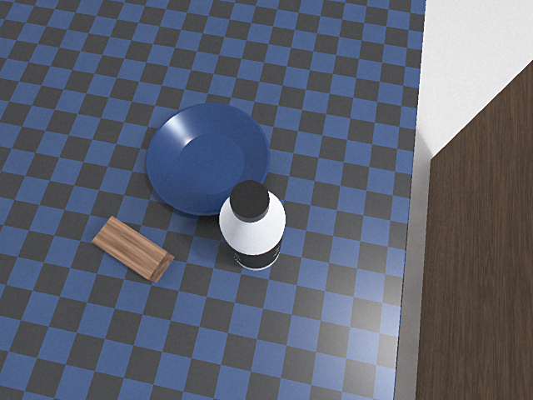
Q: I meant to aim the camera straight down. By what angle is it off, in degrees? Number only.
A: 18
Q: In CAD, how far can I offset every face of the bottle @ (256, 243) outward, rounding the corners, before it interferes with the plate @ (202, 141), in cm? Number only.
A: 2
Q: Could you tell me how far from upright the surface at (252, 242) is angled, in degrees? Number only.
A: 25
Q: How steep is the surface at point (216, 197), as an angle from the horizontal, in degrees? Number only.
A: 29
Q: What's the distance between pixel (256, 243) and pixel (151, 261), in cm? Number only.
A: 16
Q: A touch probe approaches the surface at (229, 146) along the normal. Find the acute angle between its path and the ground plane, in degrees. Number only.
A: 90
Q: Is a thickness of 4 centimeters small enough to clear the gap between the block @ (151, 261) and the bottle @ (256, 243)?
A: Yes
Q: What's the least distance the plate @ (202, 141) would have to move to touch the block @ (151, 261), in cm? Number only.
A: 5
